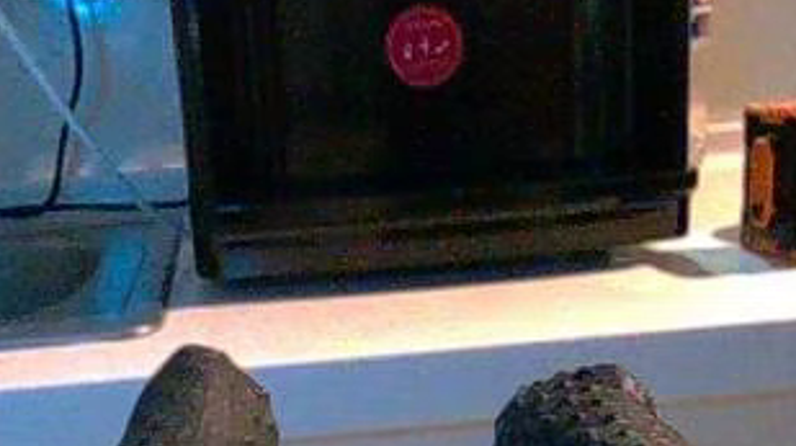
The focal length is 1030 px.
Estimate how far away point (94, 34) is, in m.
0.839
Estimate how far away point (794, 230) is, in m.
0.539
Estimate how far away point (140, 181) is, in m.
0.882
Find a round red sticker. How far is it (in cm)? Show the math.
Position in the image: (426, 37)
Endpoints: (423, 6), (423, 86)
Span in the image = 86 − 6 = 80 px
Actual span ≈ 4.3 cm
Depth = focal length × actual span / span in the image = 1030 × 4.3 / 80 = 55.4 cm
